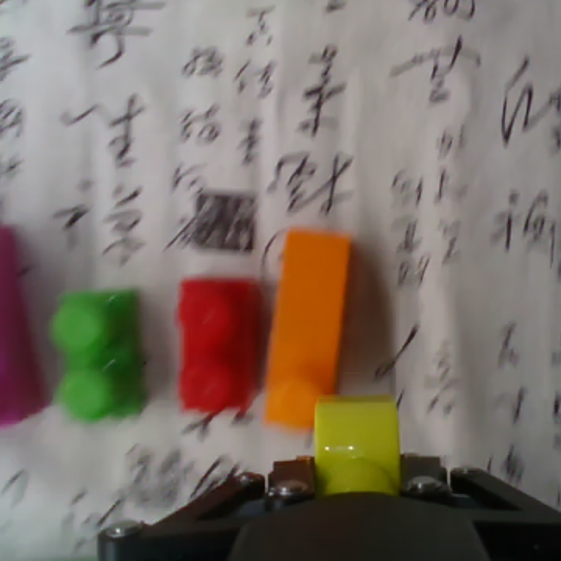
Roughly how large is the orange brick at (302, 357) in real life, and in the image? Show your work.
True size ≈ 9.2 cm
Opposite edges: (294, 428), (319, 231)
Size in pixels = √((319 − 294)² + (428 − 231)²) = 199 px
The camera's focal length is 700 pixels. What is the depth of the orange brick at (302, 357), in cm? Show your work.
Distance = focal length × true size ÷ size in pixels = 700 × 9.2 ÷ 199 = 32.4 cm
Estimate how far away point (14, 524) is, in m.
0.35
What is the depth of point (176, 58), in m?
0.34
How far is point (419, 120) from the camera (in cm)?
35.4
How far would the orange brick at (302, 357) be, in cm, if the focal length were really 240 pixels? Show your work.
Distance = focal length × true size ÷ size in pixels = 240 × 9.2 ÷ 199 = 11.1 cm
